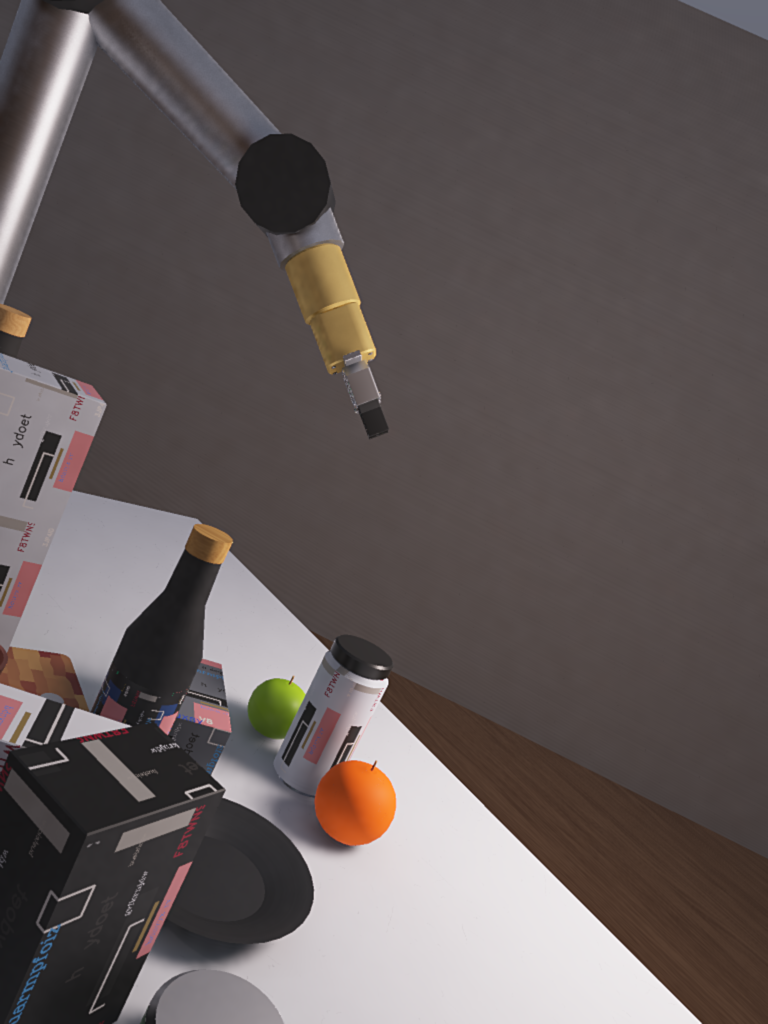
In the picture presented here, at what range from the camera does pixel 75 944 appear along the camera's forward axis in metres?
0.385

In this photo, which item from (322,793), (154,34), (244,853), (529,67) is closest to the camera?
(244,853)

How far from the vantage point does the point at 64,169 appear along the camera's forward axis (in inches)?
116.42

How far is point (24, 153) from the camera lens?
0.766 m

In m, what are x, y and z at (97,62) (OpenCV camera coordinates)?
(-1.029, -1.614, 2.893)

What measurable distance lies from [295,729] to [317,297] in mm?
427

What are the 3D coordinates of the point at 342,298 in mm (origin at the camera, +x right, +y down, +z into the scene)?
(-42, -217, 820)

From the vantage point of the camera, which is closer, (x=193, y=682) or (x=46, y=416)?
(x=46, y=416)

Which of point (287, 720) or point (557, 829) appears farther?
point (557, 829)

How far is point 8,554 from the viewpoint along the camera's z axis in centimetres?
61.3

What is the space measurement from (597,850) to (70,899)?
7.740 feet

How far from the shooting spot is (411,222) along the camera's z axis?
2837 millimetres

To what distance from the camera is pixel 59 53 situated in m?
0.749

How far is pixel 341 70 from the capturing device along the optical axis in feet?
9.180

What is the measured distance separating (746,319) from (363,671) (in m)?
2.507

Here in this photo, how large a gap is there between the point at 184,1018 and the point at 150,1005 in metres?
0.020

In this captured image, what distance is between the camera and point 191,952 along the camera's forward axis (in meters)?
0.527

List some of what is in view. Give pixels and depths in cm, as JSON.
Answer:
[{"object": "box", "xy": [92, 867], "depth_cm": 36.6}]
